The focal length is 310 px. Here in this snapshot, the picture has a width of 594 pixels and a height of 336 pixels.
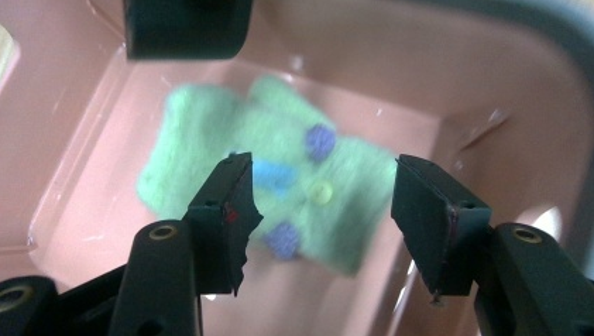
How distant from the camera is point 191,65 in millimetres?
209

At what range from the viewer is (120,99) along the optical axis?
214 millimetres

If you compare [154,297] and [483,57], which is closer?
[154,297]

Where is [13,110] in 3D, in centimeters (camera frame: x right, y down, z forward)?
(-16.5, -3.3, 17.7)

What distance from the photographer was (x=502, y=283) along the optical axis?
60 millimetres

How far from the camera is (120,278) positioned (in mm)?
66

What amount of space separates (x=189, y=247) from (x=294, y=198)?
0.079 m

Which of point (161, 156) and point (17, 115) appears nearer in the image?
point (161, 156)

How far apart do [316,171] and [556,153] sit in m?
0.086

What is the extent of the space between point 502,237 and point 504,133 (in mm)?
85

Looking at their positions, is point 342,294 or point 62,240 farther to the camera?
point 62,240

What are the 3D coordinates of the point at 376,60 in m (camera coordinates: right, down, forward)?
(0.038, -0.052, 0.146)

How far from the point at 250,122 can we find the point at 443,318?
4.71 inches

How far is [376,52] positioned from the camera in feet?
0.464

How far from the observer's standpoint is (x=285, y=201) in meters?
0.140

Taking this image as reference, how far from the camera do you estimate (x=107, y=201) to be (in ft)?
0.654

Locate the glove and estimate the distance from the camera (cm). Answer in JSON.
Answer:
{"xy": [280, 189], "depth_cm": 13.9}

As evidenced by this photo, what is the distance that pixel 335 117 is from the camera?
0.182m
